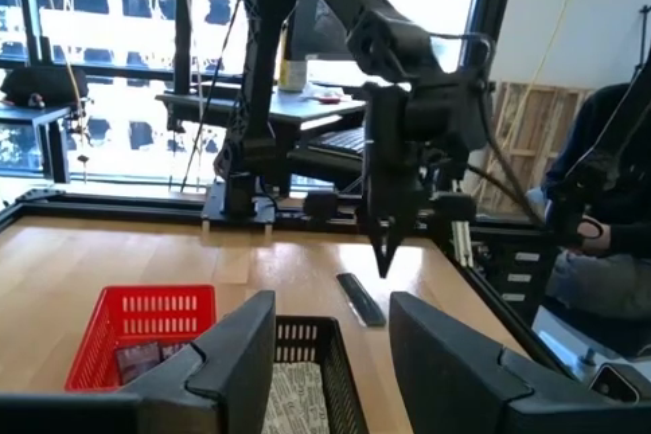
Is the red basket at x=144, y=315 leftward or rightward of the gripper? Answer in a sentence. The lateral correction needed for the red basket at x=144, y=315 is to the left.
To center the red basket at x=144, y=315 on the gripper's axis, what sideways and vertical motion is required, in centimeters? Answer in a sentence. The gripper should go 16.4 centimeters to the left and 18.0 centimeters down.
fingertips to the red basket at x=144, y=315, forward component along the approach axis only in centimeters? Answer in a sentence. Depth-wise, along the approach, the red basket at x=144, y=315 lies in front of the fingers by 30.2 centimeters.
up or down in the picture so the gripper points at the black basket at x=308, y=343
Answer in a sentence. Seen from the hand camera, aiming at the black basket at x=308, y=343 calls for a shift down.
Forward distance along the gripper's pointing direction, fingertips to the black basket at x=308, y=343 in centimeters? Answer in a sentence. The forward distance from the fingertips along the gripper's pointing direction to the black basket at x=308, y=343 is 27.8 centimeters.
